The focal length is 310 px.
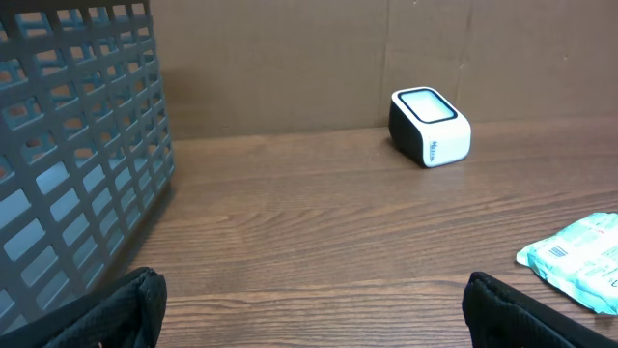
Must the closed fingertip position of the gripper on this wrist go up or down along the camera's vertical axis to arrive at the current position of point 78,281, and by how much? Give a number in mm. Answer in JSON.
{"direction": "down", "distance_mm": 49}

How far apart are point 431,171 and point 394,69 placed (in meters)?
0.216

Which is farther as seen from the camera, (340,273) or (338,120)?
(338,120)

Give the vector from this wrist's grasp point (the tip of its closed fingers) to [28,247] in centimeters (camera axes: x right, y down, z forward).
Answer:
(-17.4, 1.1, 9.7)

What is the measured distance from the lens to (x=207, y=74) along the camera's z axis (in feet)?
1.875

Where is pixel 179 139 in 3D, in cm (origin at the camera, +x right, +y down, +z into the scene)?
(-25.8, -7.0, 61.8)

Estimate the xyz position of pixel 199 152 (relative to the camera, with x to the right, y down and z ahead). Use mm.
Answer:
(-199, -41, 565)

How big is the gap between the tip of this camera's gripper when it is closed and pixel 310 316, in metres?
0.197

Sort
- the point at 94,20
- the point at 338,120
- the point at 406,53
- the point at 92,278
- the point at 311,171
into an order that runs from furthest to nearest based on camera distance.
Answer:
the point at 338,120 → the point at 406,53 → the point at 311,171 → the point at 94,20 → the point at 92,278

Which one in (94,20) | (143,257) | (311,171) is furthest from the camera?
(311,171)

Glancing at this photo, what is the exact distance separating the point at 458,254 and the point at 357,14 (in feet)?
1.353

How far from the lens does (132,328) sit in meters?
0.084

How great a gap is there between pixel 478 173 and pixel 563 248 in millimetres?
177

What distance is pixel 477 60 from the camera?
1.855ft

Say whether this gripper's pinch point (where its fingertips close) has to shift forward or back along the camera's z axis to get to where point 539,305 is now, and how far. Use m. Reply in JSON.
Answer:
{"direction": "back", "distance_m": 0.025}

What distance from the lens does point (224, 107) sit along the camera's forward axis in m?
0.602

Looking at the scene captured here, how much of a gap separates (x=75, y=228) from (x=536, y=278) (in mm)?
399

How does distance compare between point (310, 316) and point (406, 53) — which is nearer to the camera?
point (310, 316)

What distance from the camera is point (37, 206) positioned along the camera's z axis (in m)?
0.197

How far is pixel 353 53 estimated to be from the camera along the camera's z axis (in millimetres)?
557

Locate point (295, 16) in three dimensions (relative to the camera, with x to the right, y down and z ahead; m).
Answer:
(-0.024, -0.266, 0.526)

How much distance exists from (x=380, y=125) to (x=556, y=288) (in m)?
0.407

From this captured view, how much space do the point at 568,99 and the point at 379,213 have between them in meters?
0.509

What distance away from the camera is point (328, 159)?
20.42 inches

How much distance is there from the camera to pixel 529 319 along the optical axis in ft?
0.225

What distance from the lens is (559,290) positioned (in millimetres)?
280
